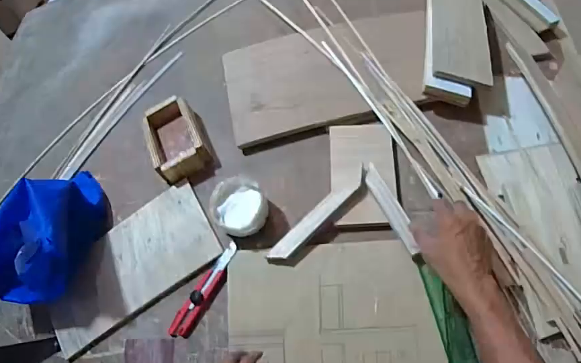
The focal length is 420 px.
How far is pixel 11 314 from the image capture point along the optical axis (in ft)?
2.268

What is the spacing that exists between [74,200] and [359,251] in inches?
19.60

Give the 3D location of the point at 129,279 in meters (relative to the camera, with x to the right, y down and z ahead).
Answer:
(-0.282, 0.156, 0.665)

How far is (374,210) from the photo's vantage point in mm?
639

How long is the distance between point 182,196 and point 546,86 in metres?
0.714

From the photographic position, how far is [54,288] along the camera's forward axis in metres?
0.596

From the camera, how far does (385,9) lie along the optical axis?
86.6 centimetres

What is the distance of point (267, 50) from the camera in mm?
794

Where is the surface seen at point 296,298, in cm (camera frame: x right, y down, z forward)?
(0.8, 17.6, 60.6)

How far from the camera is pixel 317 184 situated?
685mm

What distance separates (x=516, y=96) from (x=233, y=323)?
66.3cm

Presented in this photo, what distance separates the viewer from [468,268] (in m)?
0.452

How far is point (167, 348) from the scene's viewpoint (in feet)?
2.029

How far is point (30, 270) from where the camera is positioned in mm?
604

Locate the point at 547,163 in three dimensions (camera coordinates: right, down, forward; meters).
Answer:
(0.444, -0.053, 0.630)
